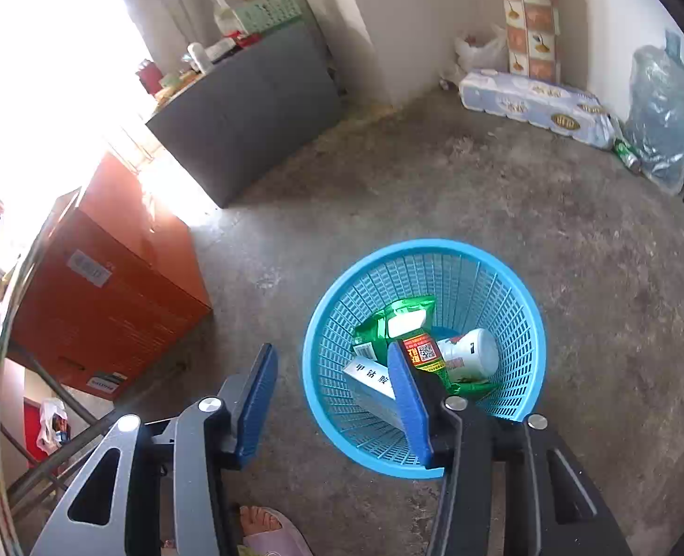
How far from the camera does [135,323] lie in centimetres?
55.1

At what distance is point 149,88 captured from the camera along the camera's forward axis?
65.4 cm

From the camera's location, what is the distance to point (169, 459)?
0.195 ft

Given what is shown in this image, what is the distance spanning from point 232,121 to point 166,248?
417 millimetres

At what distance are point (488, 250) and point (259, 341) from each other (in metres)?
0.508

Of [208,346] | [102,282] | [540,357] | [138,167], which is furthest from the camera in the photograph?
[138,167]

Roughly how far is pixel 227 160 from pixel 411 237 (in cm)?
60.7

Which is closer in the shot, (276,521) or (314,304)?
(276,521)

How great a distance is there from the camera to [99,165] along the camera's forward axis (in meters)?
0.483

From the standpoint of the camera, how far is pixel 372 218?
64.9cm

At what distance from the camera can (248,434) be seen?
7.2cm

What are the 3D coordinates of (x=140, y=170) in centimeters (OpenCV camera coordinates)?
(-148.8, -80.4, 164.0)

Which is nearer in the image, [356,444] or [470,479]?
[470,479]

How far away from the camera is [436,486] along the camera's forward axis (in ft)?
1.134

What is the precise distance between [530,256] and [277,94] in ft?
2.635

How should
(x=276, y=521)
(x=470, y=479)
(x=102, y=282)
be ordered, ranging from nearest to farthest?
(x=470, y=479) → (x=276, y=521) → (x=102, y=282)

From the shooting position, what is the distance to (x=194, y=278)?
0.694 meters

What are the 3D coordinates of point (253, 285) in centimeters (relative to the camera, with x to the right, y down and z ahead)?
(-21.3, 1.8, 67.0)

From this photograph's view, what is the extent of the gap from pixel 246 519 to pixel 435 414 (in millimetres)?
530

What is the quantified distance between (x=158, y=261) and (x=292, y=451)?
49.0 centimetres

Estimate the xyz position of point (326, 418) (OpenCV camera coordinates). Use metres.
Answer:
(-0.014, 0.139, 0.260)

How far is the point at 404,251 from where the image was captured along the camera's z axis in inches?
13.11

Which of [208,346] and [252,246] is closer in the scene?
[208,346]
